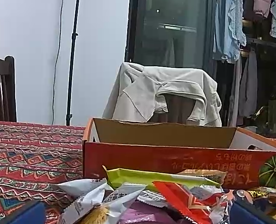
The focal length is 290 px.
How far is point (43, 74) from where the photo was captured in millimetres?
1813

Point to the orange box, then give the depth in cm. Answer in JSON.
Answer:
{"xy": [180, 162], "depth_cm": 38.5}

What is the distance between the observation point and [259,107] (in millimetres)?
3911

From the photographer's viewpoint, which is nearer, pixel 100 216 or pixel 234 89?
pixel 100 216

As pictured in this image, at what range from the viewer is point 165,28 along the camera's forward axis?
2.290m

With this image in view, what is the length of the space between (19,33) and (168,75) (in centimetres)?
79.2

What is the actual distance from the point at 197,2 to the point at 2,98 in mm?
1748

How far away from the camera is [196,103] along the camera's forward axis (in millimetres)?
1404

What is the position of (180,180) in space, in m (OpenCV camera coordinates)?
(0.052, 0.082, 0.340)

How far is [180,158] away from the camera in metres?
0.384

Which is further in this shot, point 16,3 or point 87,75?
point 87,75

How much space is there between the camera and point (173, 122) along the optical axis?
143.9cm

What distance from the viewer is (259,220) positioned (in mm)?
105

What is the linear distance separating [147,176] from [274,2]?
3285 millimetres

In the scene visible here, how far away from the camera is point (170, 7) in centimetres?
226.4

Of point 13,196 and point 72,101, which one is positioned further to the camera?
point 72,101

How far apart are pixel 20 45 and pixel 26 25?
13.7cm

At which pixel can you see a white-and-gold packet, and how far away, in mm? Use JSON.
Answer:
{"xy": [89, 216], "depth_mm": 228}

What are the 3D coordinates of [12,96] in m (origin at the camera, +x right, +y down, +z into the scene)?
(-0.575, -0.076, 1.246)
